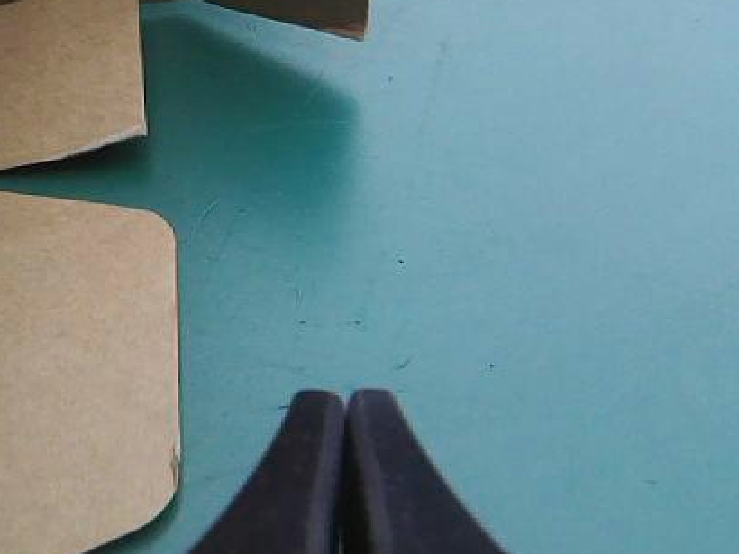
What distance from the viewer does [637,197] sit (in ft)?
1.227

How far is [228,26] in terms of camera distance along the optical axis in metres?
0.421

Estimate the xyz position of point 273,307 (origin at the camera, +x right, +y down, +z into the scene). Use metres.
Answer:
(-0.035, 0.011, 0.322)

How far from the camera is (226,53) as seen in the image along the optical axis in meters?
0.408

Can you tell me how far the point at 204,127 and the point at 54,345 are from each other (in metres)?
0.121

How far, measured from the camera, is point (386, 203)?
0.360 m

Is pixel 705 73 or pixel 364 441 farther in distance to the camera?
pixel 705 73

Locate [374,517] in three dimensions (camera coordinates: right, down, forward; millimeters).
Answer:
(0, 23, 89)

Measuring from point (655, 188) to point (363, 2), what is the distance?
148mm

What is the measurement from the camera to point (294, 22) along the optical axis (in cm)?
40.8

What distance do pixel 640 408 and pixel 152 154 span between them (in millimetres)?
212

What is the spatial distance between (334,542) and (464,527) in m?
0.017

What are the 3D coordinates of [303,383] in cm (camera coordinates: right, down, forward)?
(-2.2, 3.6, 30.5)

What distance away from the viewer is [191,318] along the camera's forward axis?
316 millimetres

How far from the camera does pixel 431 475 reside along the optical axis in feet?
0.319

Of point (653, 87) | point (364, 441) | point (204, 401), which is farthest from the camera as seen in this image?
point (653, 87)

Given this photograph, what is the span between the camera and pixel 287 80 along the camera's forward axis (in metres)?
0.401

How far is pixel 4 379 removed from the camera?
0.293 metres

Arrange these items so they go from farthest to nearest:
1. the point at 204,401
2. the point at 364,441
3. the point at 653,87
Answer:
the point at 653,87 > the point at 204,401 > the point at 364,441

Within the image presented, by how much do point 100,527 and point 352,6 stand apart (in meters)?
0.239

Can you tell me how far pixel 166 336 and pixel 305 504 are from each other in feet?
0.746

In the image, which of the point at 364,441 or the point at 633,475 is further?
the point at 633,475

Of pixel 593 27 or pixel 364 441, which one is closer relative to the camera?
pixel 364 441
